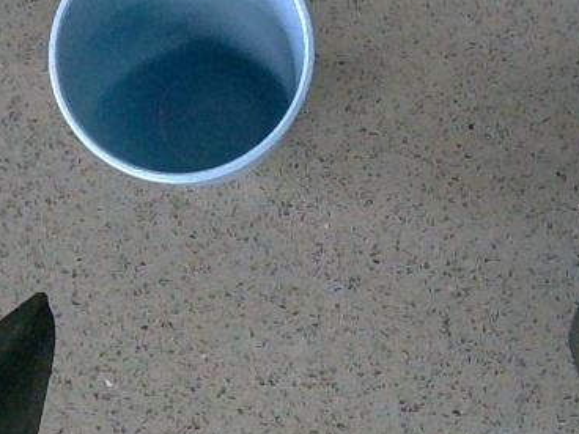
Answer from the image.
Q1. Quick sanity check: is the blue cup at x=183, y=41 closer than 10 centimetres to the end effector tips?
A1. no

